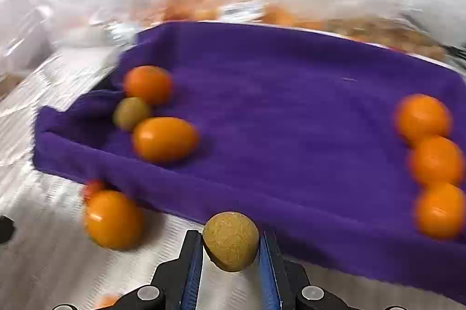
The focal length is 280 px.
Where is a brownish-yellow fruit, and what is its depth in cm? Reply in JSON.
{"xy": [230, 232], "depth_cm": 11.1}
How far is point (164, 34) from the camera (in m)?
0.279
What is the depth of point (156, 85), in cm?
22.0
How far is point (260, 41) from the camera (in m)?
0.269
